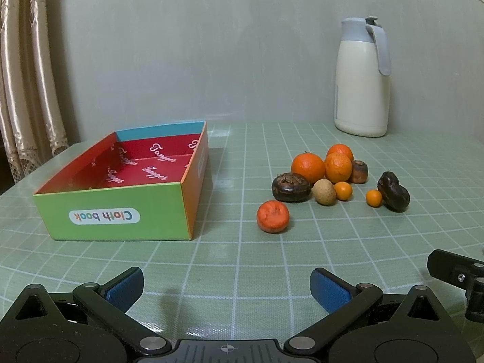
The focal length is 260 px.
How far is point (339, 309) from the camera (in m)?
0.075
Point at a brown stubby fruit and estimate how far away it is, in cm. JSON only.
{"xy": [360, 171], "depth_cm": 28.9}
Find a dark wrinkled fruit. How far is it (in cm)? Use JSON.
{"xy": [290, 187], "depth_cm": 26.3}
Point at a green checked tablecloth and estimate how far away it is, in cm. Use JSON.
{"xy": [228, 256], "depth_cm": 20.3}
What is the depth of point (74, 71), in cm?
57.9
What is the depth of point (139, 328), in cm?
6.7
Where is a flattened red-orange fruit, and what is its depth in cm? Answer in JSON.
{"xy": [272, 216], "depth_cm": 22.1}
